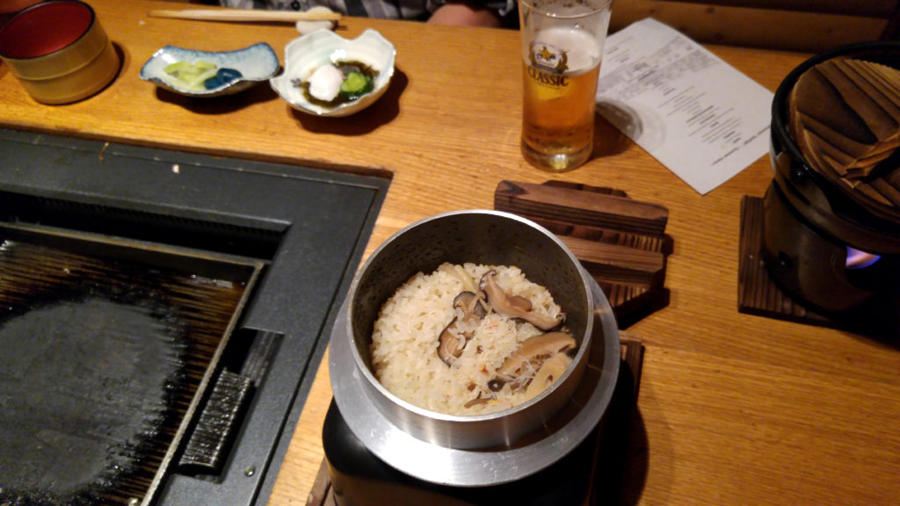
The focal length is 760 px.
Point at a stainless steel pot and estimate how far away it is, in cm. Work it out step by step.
Location: (491, 431)
Opposite edges: (367, 447), (584, 269)
Apparent span = sqrt((584 - 367)^2 + (447 - 269)^2) = 281 px
Real span: about 15.1 cm
Distance = focal length * real span / apparent span = 760 * 15.1 / 281 = 40.8 cm
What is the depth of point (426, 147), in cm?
63.6
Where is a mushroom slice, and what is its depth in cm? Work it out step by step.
Location: (515, 304)
Opposite edges: (479, 283), (555, 328)
Apparent span = sqrt((555 - 479)^2 + (328 - 283)^2) = 88 px
Real span: about 5.3 cm
Distance = focal length * real span / apparent span = 760 * 5.3 / 88 = 45.8 cm
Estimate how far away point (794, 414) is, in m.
0.479
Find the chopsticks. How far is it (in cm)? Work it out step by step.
Location: (245, 14)
Opposite edges: (148, 12), (340, 16)
Apparent span = sqrt((340 - 148)^2 + (16 - 12)^2) = 192 px
Real span: about 18.9 cm
Distance = focal length * real span / apparent span = 760 * 18.9 / 192 = 74.8 cm
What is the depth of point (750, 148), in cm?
60.8
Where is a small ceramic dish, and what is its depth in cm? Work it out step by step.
Location: (237, 61)
Opposite edges: (141, 71), (277, 66)
Apparent span = sqrt((277 - 141)^2 + (71 - 66)^2) = 136 px
Real span: about 12.6 cm
Distance = focal length * real span / apparent span = 760 * 12.6 / 136 = 70.4 cm
